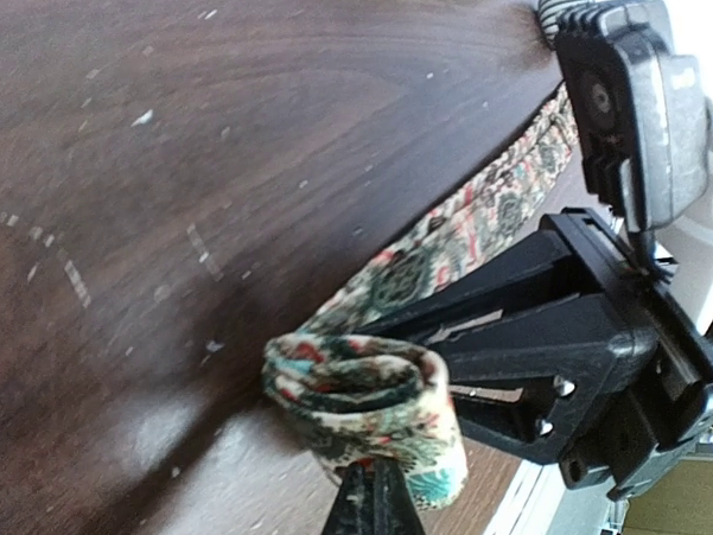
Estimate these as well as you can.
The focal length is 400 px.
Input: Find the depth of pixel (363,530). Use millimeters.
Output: 63 millimeters
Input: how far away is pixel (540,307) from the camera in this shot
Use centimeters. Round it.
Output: 10 centimeters
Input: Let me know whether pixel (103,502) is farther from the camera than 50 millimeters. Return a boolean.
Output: true
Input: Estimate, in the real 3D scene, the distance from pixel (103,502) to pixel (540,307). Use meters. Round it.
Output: 0.13 meters
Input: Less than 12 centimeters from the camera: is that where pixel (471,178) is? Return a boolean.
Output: false
